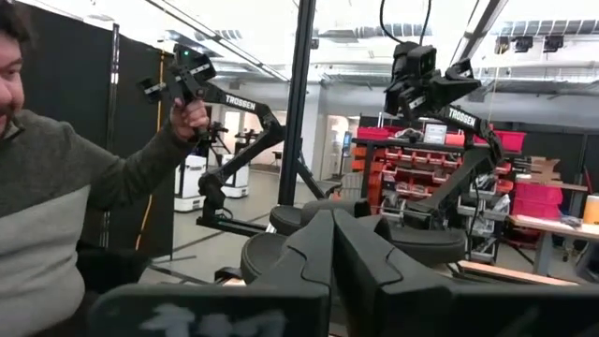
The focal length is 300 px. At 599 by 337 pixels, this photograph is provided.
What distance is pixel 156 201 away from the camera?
245.5 cm

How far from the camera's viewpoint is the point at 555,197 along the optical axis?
6.478 feet

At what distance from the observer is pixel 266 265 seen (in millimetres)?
252

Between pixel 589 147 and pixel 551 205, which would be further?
pixel 589 147

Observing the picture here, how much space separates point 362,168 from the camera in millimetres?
2663

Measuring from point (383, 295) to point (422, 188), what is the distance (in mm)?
2374

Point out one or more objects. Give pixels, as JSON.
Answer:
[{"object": "person", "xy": [56, 187]}]

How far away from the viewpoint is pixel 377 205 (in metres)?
2.464

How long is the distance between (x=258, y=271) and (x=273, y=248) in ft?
0.145

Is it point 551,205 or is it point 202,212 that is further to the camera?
point 551,205

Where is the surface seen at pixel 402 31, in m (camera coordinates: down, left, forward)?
(-1.544, -1.139, 3.345)

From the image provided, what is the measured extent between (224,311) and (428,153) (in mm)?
2349

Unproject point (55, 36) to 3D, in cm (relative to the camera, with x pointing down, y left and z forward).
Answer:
(-80.6, 148.7, 181.1)

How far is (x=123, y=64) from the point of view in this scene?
83.86 inches

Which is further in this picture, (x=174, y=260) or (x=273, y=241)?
(x=174, y=260)

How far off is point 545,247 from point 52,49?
11.326ft

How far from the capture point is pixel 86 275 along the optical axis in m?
0.883

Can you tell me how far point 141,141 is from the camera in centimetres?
233.4
